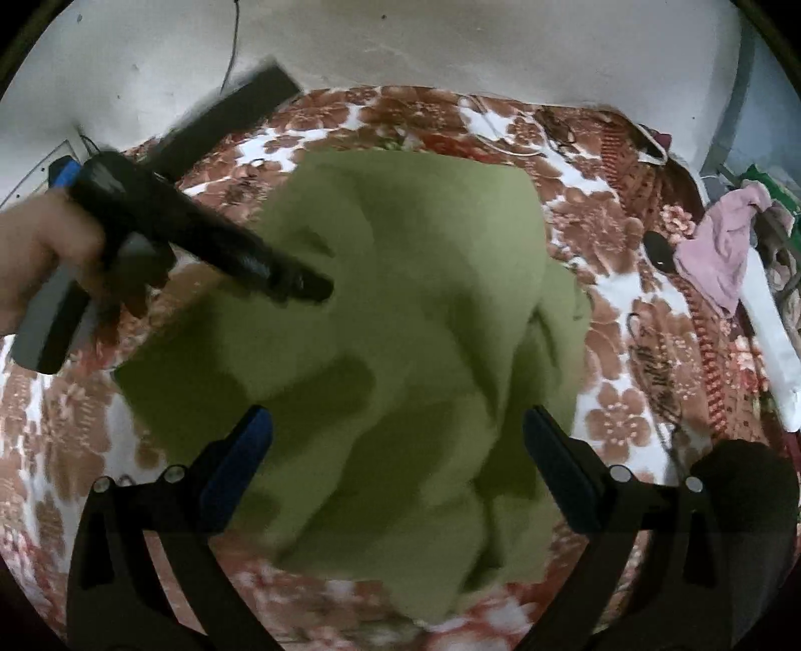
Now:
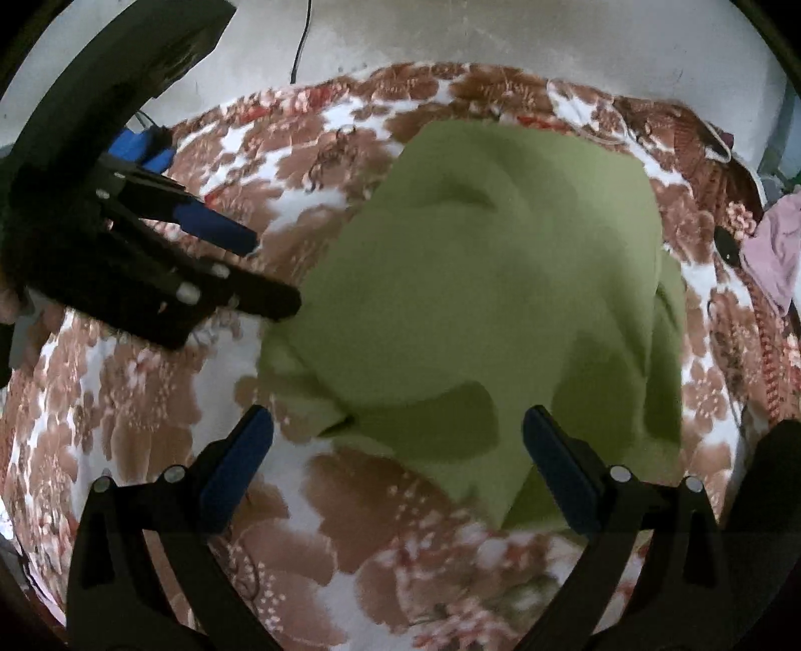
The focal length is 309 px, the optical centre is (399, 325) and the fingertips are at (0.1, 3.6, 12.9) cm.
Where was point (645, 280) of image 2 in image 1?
[505, 308]
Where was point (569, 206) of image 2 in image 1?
[424, 239]
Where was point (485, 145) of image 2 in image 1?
[342, 183]
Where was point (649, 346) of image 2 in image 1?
[506, 378]
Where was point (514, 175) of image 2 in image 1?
[370, 211]
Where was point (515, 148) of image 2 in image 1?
[375, 183]
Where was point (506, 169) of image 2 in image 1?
[362, 206]
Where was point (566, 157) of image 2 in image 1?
[434, 185]
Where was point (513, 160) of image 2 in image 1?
[370, 195]
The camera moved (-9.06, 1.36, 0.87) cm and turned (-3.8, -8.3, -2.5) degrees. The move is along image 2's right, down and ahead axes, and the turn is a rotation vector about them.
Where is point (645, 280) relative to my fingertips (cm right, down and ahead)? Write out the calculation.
In image 1: (505, 308)
Lens distortion: too large to triangulate
Depth by eye ≈ 19.1 cm
Right of the camera ≈ 20.1 cm
Down from the camera ≈ -3.7 cm
Offset = (right, down, depth) − fingertips = (20.1, -3.7, 19.1) − (0.1, 3.6, 12.9) = (20.0, -7.3, 6.2) cm
Between the fingers? no
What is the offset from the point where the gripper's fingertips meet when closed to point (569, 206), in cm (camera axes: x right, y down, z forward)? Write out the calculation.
In image 1: (424, 239)
Lens distortion: too large to triangulate
Depth by eye ≈ 21.6 cm
Right of the camera ≈ 14.2 cm
Down from the camera ≈ -9.9 cm
Offset = (right, down, depth) − fingertips = (14.2, -9.9, 21.6) − (0.1, 3.6, 12.9) = (14.1, -13.5, 8.7) cm
Between the fingers? no
